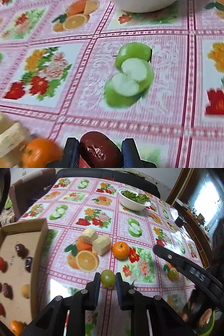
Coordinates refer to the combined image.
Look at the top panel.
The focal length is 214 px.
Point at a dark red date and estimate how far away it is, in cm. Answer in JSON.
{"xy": [100, 158], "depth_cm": 11.4}
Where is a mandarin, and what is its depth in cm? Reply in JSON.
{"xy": [41, 156], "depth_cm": 16.0}
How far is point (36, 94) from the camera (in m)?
0.25
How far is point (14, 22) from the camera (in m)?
0.41
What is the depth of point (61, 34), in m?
0.31
